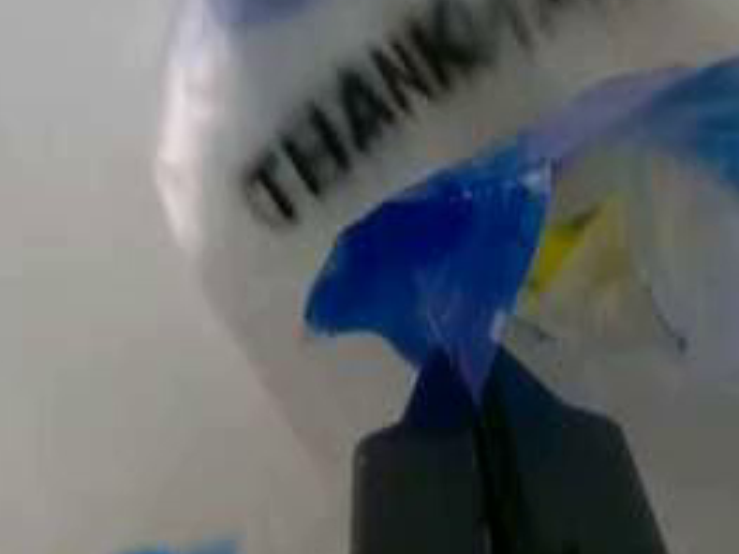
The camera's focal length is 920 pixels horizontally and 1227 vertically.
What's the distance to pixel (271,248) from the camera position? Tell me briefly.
Estimated at 464 mm.
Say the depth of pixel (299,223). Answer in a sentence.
The camera is 457 mm from pixel (299,223).
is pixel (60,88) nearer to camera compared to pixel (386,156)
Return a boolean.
False
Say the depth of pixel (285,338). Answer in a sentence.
Pixel (285,338) sits about 481 mm away.
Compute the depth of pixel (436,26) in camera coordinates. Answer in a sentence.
I'd say 398 mm.
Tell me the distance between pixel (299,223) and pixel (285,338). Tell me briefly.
Close to 51 mm.
